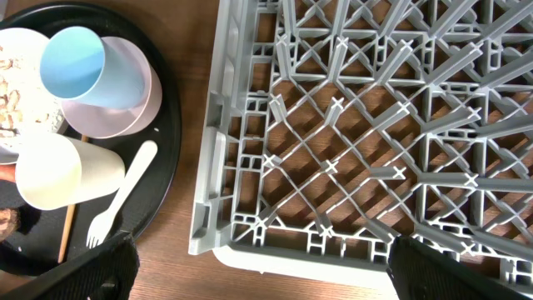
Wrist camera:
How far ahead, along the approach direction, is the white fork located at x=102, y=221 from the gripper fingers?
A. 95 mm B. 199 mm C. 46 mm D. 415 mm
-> B
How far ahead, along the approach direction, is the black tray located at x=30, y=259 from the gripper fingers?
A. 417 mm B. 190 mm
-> B
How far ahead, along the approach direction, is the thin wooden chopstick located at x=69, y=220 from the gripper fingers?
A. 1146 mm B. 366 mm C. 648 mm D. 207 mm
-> D
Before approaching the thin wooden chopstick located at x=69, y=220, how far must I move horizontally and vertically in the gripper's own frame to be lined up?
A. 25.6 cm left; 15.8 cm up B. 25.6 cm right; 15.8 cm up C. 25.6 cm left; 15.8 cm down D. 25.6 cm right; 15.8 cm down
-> C
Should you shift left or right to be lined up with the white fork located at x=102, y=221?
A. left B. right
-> A
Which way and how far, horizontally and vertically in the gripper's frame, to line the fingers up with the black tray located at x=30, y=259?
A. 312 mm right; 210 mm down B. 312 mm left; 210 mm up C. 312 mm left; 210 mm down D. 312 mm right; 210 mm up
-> C
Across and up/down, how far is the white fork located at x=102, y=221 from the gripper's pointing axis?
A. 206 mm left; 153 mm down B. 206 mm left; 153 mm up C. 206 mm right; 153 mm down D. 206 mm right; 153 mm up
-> A
